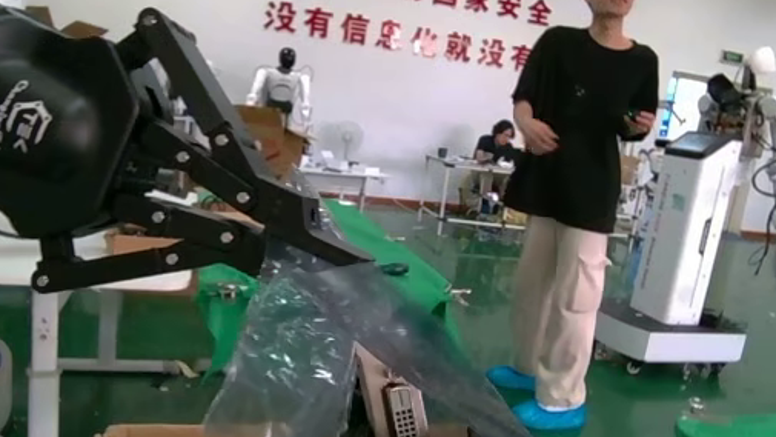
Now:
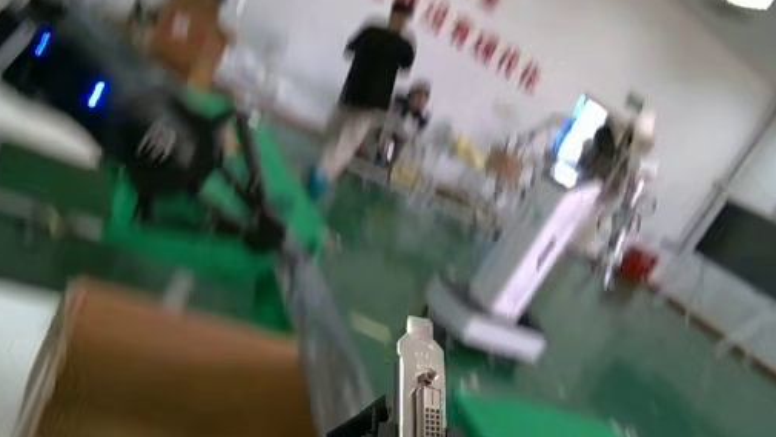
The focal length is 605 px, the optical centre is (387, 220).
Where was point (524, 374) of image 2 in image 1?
[730, 379]
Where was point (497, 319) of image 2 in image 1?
[677, 328]
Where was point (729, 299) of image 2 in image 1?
out of view
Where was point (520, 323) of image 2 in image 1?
[704, 325]
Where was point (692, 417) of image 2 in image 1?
out of view
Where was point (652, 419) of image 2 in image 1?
out of view
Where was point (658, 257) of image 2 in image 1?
out of view
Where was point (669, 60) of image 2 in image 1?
[752, 1]
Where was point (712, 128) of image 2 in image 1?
out of view
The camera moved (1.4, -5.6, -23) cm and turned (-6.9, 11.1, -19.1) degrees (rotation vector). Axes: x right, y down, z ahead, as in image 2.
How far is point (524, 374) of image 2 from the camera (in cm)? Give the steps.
Match in image 1: (730, 379)
Lens distortion: small
Corrected for the turn = (730, 379) rotated by (6.9, -11.1, 19.1) degrees = (533, 369)
Disparity in x = 533 - 524 = 9 px, too small to triangulate
Estimated depth ≈ 367.9 cm
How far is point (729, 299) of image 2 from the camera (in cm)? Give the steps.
Match in image 1: out of view, so can't triangulate
Estimated depth ≈ 714.8 cm
